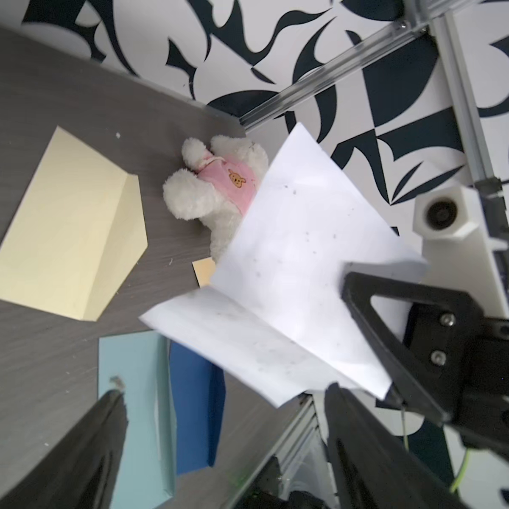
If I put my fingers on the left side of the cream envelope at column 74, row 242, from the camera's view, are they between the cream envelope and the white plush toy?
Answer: no
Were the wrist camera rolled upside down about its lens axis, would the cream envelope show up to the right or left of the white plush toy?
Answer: right
